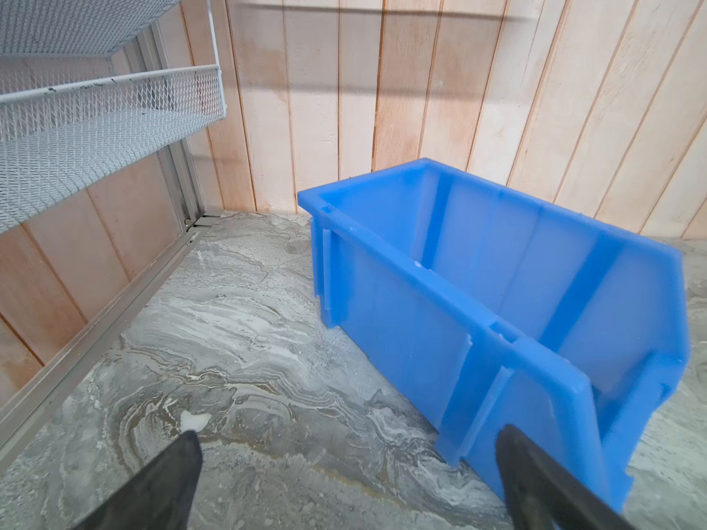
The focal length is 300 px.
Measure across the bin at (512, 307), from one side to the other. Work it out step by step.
Physical size ≈ 17.9 cm
Opposite edges: (437, 430), (523, 193)
Size in the image = √((523 − 437)² + (430 − 193)²) = 252 px
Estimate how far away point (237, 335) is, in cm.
27.1
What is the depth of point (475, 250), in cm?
28.3
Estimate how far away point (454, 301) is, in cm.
14.4
